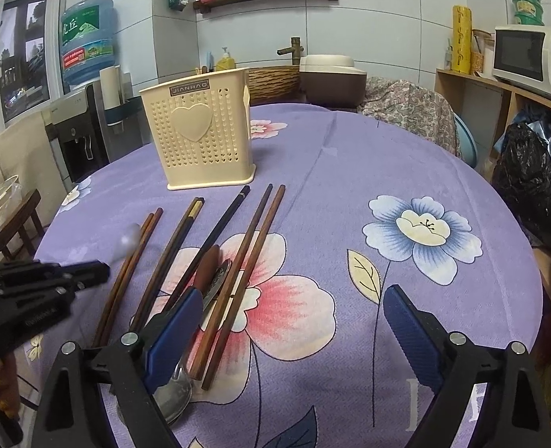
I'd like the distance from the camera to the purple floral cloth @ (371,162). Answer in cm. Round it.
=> 36 centimetres
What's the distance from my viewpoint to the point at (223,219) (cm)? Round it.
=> 27 centimetres
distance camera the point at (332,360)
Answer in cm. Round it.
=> 14 centimetres
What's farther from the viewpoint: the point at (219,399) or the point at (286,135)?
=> The point at (286,135)
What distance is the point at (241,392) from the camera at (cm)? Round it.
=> 13 centimetres
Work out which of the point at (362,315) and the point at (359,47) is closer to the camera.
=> The point at (362,315)
